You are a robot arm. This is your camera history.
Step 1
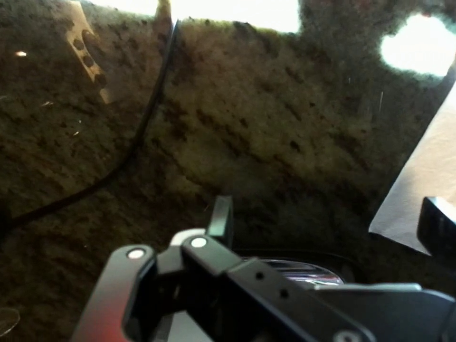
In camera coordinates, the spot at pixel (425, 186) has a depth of 25 cm.
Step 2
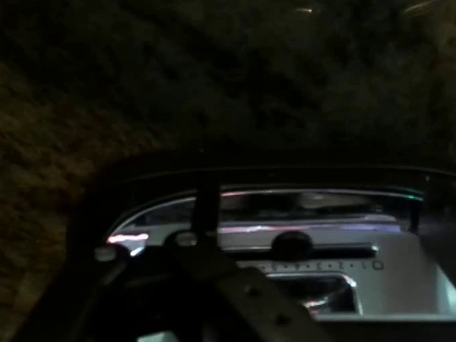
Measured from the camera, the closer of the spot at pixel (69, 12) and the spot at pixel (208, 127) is the spot at pixel (69, 12).
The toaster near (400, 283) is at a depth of 17 cm.
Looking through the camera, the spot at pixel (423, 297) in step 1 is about 9 cm away.
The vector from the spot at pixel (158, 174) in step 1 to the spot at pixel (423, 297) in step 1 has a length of 23 cm.
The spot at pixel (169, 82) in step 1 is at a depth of 26 cm.
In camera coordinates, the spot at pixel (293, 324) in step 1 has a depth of 7 cm.
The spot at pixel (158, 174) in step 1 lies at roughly 29 cm from the camera.
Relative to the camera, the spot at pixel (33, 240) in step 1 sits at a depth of 34 cm.
